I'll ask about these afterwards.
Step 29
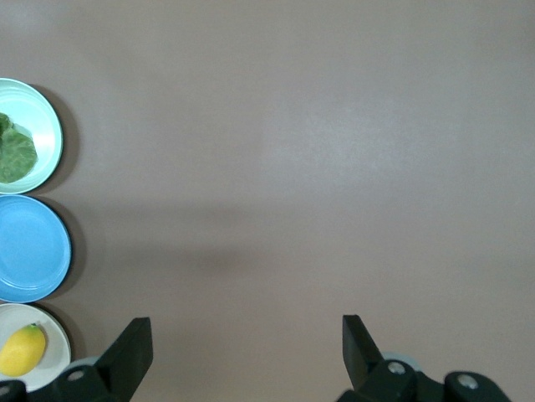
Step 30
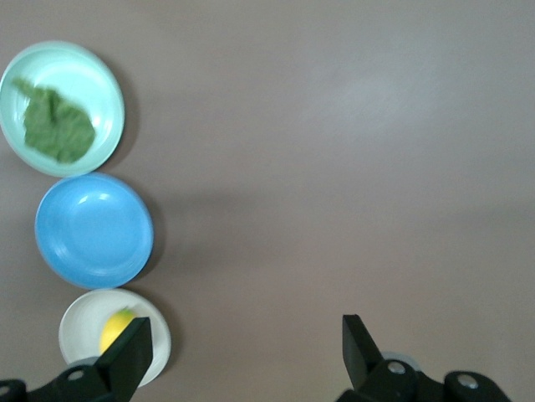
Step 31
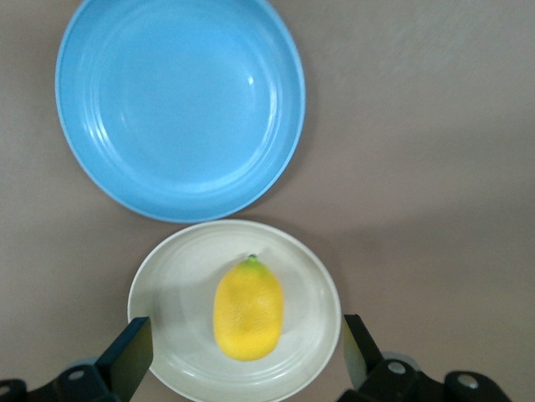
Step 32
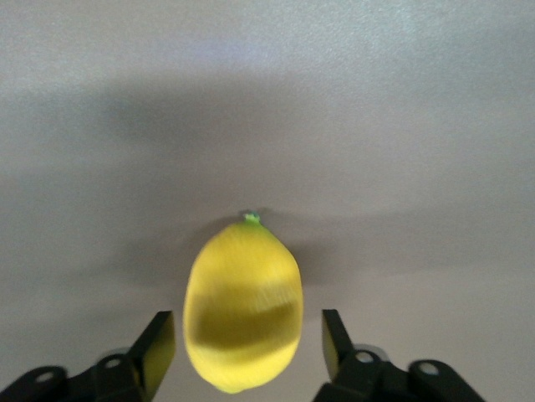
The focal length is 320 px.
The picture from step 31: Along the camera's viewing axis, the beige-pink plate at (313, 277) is 29 centimetres out.
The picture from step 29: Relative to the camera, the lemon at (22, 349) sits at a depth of 55 centimetres.
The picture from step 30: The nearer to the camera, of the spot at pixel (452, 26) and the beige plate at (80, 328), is the spot at pixel (452, 26).
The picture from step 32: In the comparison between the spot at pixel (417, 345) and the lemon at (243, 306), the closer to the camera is the lemon at (243, 306).
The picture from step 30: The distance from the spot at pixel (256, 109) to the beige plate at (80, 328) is 50 centimetres.
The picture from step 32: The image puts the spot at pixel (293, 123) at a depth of 17 centimetres.
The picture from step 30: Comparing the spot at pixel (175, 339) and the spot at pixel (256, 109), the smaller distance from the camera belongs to the spot at pixel (256, 109).
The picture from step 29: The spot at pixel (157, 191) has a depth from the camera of 58 centimetres.
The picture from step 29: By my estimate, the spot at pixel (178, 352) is 61 centimetres from the camera.
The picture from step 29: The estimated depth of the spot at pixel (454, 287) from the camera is 57 centimetres.
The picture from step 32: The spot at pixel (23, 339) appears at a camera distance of 22 centimetres.
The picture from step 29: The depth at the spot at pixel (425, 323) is 58 centimetres.
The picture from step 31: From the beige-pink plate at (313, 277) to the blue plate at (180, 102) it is 19 centimetres.
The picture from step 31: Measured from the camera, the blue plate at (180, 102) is 27 centimetres away.
